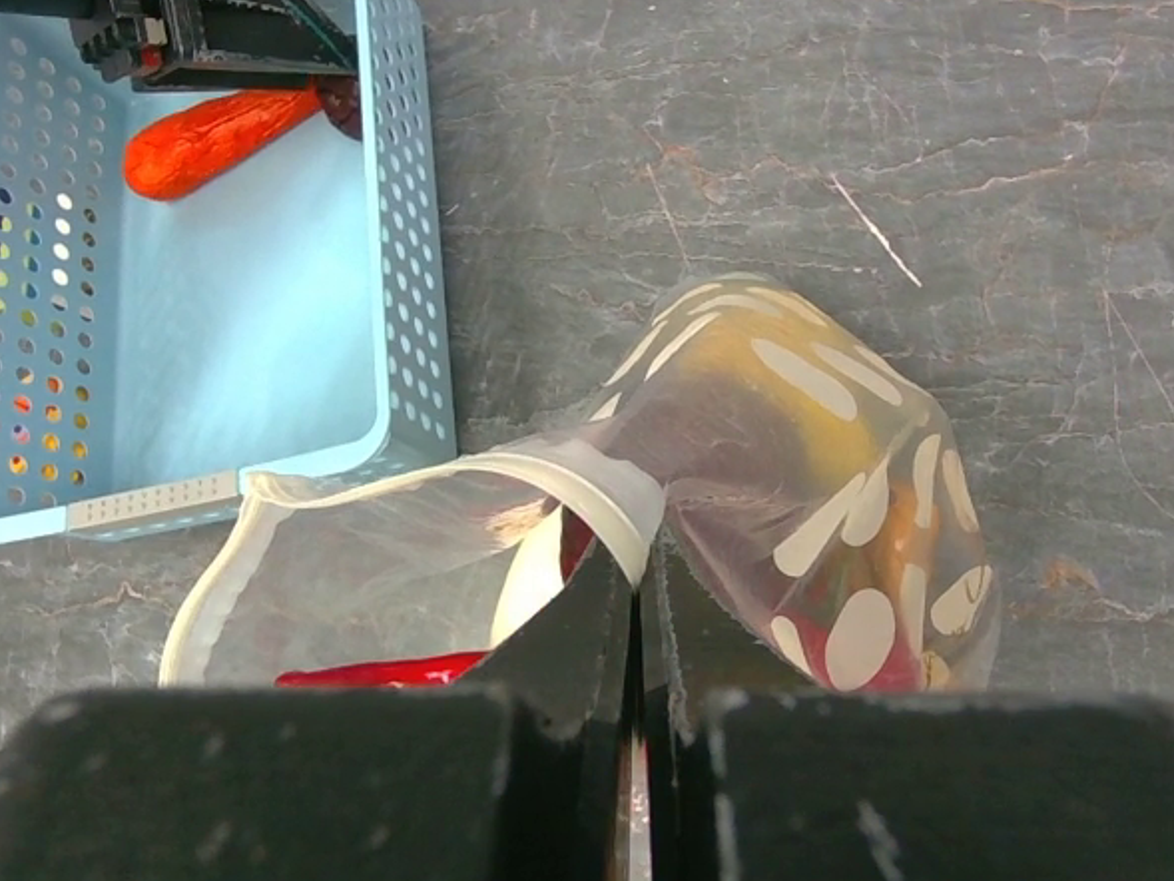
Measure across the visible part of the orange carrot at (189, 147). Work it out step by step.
Real size ≈ 9.9 cm
Edge pixels: (128, 184), (285, 90)
Size in pixels = √((285 − 128)² + (184 − 90)²) = 183 px
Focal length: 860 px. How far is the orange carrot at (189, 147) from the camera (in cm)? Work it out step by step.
Distance = focal length × real size / size in pixels = 860 × 9.9 / 183 = 46.5 cm
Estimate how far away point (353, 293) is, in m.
0.435
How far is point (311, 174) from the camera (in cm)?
46.0
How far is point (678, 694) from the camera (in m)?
0.077
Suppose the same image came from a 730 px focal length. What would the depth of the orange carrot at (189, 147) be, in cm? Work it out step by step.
Distance = focal length × real size / size in pixels = 730 × 9.9 / 183 = 39.5 cm
